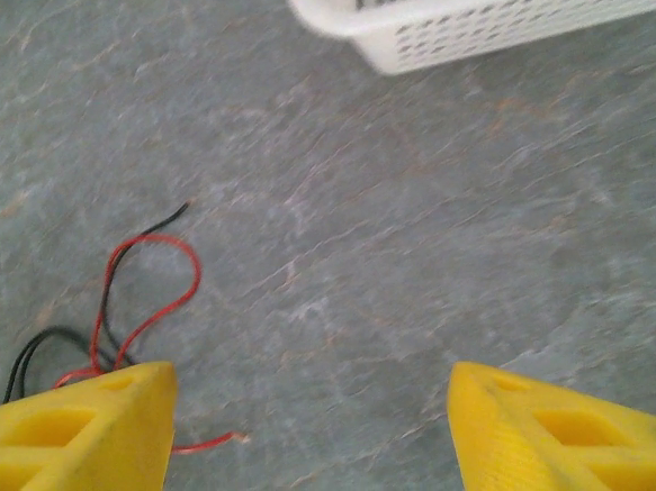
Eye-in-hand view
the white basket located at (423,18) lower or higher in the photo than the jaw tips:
higher
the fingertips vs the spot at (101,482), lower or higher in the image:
higher
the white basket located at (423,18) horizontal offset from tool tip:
0.050 m right
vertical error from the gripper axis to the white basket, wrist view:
0.067 m up
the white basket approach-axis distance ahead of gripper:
0.147 m
